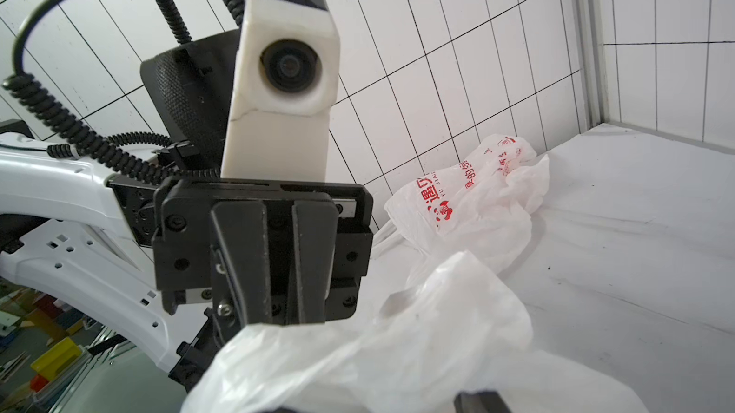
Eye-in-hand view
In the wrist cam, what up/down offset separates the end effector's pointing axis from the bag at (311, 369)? Up: 2.3 cm
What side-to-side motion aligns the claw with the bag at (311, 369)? Left: 1.5 cm
